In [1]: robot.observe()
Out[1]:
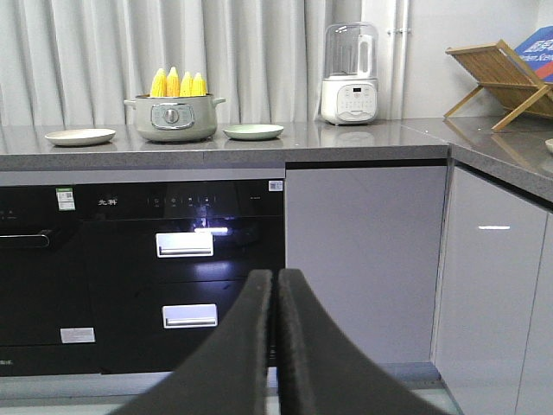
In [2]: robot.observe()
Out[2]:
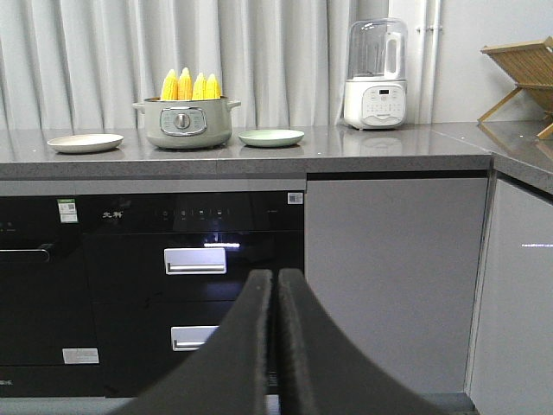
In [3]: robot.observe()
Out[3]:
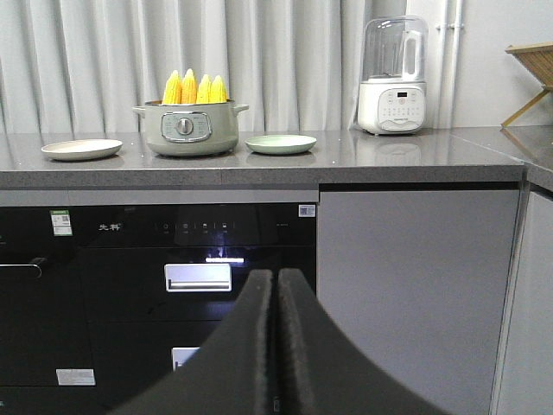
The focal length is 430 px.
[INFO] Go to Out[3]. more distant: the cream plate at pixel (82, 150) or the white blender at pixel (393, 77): white blender
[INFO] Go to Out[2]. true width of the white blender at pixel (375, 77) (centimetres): 21
